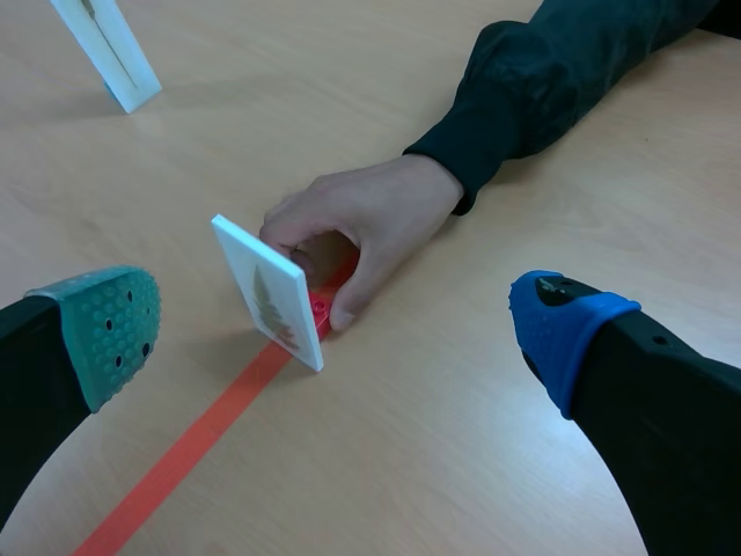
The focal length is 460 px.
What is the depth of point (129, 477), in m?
0.280
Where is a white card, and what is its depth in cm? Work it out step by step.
Location: (96, 22)
Opposite edges: (89, 57), (130, 29)
Apparent size = sqrt((130 - 89)^2 + (57 - 29)^2) = 50 px
Physical size ≈ 4.5 cm
Distance = focal length * physical size / apparent size = 460 * 4.5 / 50 = 41.4 cm
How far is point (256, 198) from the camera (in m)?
0.386
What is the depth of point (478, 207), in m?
0.362
